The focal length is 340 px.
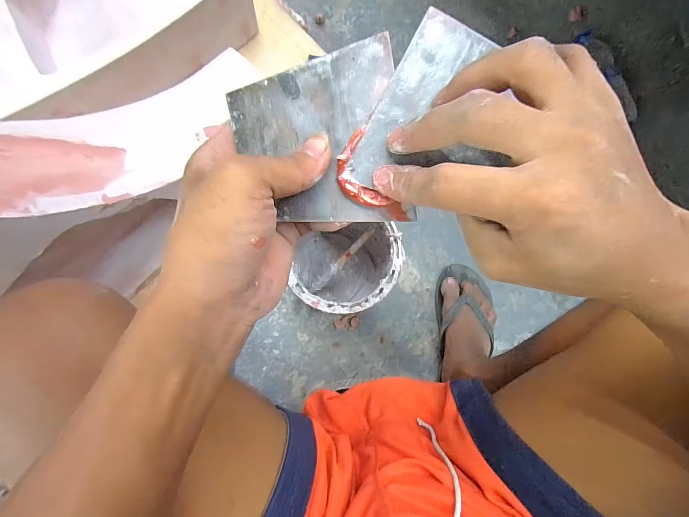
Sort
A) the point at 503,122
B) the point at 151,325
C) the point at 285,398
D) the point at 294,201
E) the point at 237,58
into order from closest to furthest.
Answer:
the point at 503,122 < the point at 151,325 < the point at 294,201 < the point at 237,58 < the point at 285,398

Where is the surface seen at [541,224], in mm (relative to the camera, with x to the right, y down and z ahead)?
(81, -14, 139)

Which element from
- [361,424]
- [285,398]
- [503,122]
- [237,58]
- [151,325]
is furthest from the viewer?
[285,398]

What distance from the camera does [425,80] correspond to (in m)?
0.19

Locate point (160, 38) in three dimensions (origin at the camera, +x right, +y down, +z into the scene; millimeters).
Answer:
(-286, -343, 528)

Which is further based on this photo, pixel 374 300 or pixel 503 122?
pixel 374 300

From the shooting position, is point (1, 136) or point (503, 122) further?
point (1, 136)

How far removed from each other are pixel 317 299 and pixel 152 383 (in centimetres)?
28.1

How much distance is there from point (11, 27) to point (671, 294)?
2.564 feet

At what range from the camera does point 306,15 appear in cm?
72.3

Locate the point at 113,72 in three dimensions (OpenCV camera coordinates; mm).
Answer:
(-348, -280, 511)

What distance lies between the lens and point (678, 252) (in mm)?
160

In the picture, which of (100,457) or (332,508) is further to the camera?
(332,508)

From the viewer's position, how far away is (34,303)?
22.0 cm

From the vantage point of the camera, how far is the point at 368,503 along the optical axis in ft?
1.03

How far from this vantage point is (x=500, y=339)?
65.6 centimetres

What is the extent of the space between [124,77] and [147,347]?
551 millimetres

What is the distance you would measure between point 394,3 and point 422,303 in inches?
25.64

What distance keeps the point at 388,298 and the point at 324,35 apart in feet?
1.88

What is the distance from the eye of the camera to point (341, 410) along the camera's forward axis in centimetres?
44.3

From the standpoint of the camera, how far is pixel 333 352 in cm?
64.3

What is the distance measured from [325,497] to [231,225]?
0.29m

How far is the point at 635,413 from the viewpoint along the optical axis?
0.29m
